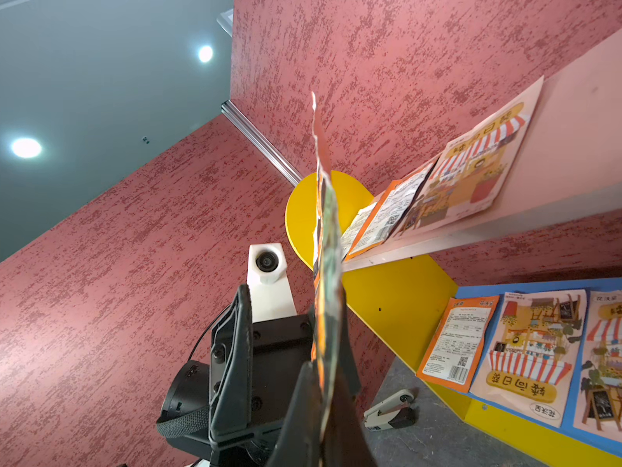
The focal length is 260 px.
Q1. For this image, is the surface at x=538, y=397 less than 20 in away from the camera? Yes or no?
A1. yes

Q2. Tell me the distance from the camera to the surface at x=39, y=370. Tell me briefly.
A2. Looks like 24.0 in.

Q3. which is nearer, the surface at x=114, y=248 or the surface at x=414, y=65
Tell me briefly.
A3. Should be the surface at x=414, y=65.

